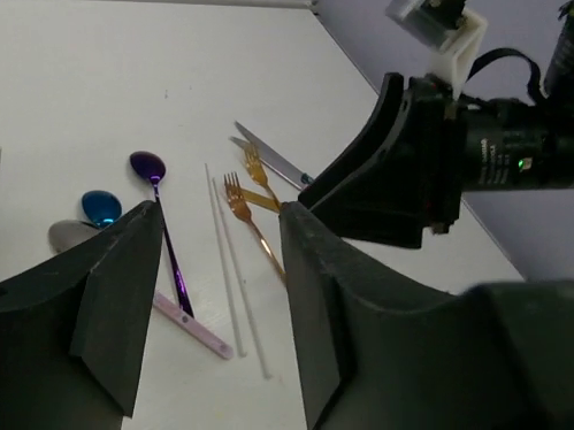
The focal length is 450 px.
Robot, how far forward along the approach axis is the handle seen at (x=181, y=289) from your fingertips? 10.0 cm.
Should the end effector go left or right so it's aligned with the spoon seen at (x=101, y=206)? Left.
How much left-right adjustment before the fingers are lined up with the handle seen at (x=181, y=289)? Left: 4.9 cm.
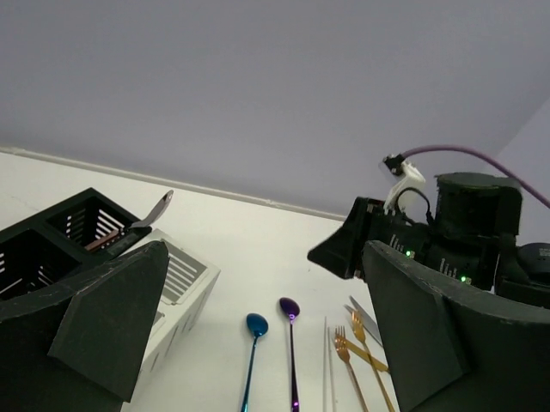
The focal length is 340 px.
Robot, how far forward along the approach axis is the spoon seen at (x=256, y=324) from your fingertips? 12.3 cm.
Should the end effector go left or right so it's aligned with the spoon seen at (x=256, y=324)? Left.
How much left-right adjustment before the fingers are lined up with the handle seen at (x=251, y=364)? Left: 3.3 cm.
